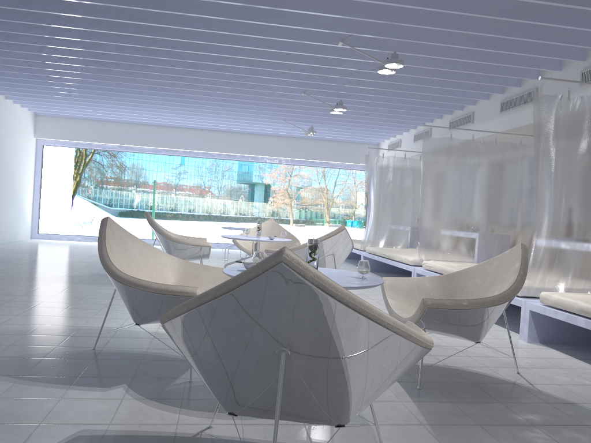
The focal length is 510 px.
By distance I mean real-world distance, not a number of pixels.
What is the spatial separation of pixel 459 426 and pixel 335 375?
101 cm

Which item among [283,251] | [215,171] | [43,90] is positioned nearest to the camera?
[283,251]

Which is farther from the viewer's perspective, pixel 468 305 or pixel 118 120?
pixel 118 120

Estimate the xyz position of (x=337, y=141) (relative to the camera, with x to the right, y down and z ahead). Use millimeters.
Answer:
(896, -1723, 10954)

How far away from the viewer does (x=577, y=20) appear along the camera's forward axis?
4044 mm

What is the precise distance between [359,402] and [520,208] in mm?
5370

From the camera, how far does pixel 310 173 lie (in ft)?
41.6

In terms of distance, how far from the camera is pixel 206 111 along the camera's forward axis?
28.8 ft

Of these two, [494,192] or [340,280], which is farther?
[494,192]

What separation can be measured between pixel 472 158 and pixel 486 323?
386 cm

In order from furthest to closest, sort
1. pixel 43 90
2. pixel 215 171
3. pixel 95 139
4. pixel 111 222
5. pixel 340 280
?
pixel 215 171
pixel 95 139
pixel 43 90
pixel 111 222
pixel 340 280

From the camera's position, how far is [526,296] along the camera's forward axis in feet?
13.4

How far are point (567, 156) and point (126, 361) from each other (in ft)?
11.2

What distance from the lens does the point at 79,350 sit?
286cm

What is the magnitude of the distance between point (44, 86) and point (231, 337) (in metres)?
7.67

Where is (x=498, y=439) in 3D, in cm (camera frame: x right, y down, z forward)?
(80, 87, 203)

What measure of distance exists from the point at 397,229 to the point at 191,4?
5.13 meters

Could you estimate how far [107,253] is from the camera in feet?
8.51

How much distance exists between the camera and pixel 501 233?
616cm

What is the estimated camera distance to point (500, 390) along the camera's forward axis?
264cm

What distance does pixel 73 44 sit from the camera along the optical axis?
547 cm

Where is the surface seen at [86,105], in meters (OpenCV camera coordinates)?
(-3.61, -2.00, 8.83)

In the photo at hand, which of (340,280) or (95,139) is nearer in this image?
(340,280)
